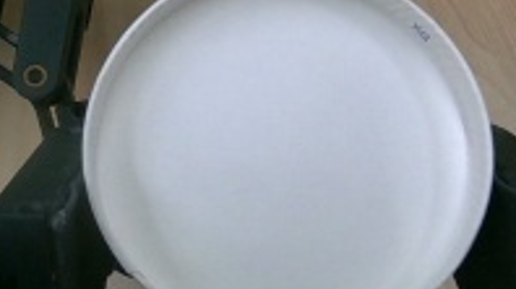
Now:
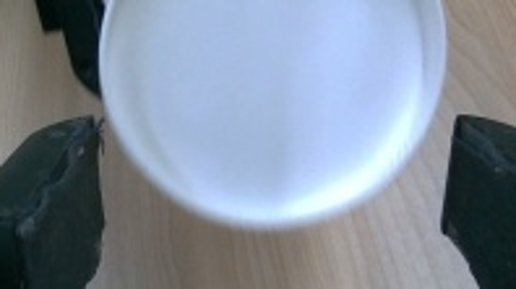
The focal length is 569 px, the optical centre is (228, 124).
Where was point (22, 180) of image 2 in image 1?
on the gripper
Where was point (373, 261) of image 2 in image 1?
out of view
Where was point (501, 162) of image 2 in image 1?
on the gripper
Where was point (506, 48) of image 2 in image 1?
out of view
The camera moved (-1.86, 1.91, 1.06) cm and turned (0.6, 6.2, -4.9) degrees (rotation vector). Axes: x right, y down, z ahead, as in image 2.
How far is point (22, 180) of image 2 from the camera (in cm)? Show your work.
Match in image 1: it moves with the camera, so can't triangulate
Depth by eye ≈ 7.7 cm
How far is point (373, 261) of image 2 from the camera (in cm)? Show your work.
Match in image 1: out of view, so can't triangulate
Depth by eye ≈ 19.6 cm
